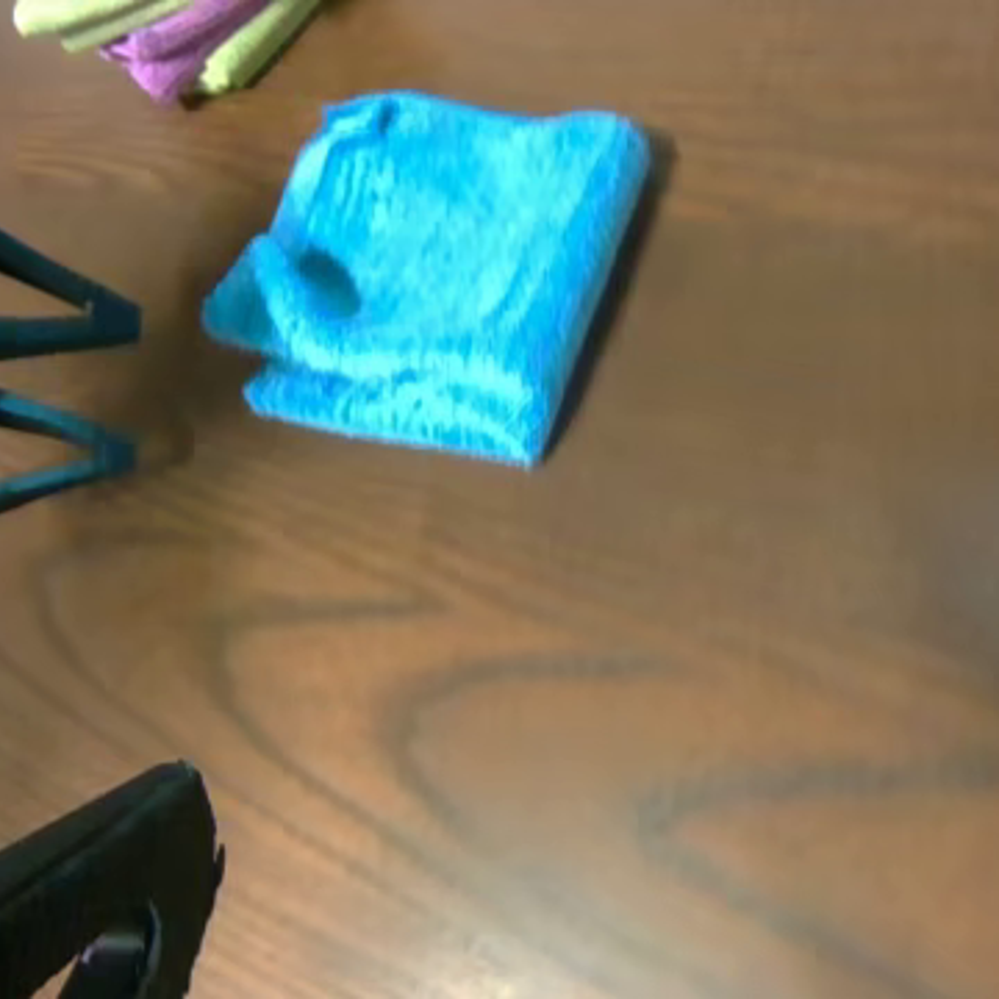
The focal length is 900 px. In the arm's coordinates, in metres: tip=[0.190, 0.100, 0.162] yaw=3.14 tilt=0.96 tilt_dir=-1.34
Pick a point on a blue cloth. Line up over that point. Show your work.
Blue cloth: at (412, 292)
Going straight down, the gripper lands at: (838, 915)
Offset right in the picture ≈ -0.142 m
Offset up in the picture ≈ 0.230 m
Picture right, in the arm's axes = (cos(yaw), sin(yaw)) = (cos(3.14), sin(3.14)) = (-1.000, 0.002)
Picture up, in the arm's axes = (-sin(yaw), cos(yaw)) = (-0.002, -1.000)
Move = offset right · picture right + offset up · picture up = -0.142 · (-1.000, 0.002) + 0.230 · (-0.002, -1.000) = (0.142, -0.230) m
Target = tip + move = (0.190, 0.100) + (0.142, -0.230) = (0.332, -0.130) m
Distance to move = √(0.142² + (-0.230)²) = 0.270 m
Lined up already (within 0.02 m)? 0.270 ≥ 0.02, so no
